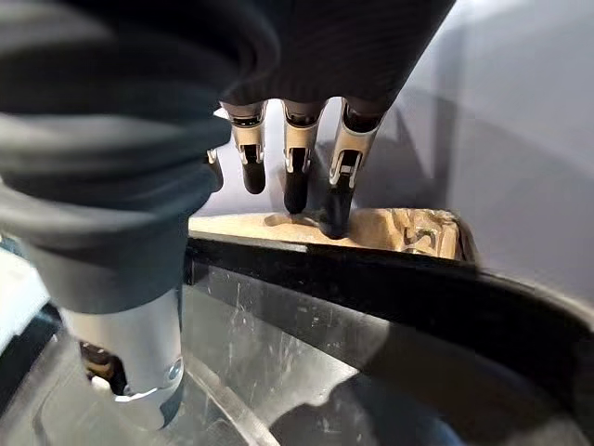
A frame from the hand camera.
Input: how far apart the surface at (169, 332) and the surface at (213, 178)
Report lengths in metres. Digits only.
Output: 0.042
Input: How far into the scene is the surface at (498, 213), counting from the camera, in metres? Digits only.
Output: 0.152
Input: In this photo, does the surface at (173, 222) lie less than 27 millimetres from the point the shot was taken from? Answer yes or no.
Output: no
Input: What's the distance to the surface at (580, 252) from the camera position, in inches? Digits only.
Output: 5.4
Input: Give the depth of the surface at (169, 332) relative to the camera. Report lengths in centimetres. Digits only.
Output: 7.6
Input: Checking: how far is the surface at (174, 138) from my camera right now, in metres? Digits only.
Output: 0.052
